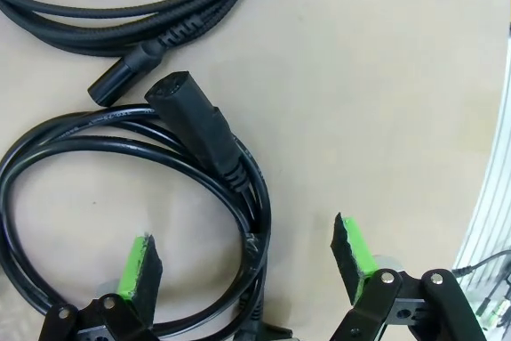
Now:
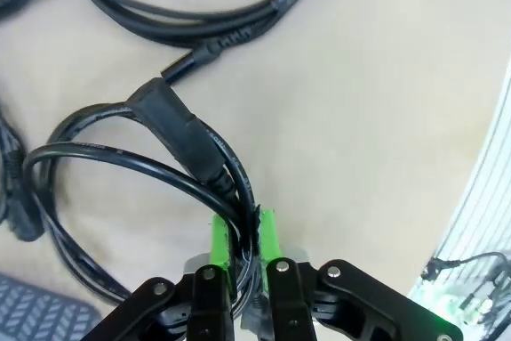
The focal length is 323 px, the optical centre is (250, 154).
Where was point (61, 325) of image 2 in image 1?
out of view
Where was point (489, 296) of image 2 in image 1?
[505, 297]
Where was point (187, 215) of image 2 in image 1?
hidden
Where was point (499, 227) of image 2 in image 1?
[505, 223]
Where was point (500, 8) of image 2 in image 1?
out of view
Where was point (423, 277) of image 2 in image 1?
hidden
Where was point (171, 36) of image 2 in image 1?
[97, 41]
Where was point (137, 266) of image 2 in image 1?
hidden
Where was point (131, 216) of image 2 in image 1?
[84, 280]
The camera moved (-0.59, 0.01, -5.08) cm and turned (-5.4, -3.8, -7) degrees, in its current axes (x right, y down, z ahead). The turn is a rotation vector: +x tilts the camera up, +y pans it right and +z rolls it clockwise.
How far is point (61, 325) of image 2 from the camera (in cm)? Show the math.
Same point in image 1: out of view, so can't triangulate
Estimated depth ~ 22.9 cm
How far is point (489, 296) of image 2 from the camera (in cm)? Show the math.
Same point in image 1: (505, 297)
Lens distortion: too large to triangulate
Estimated depth ~ 43.4 cm
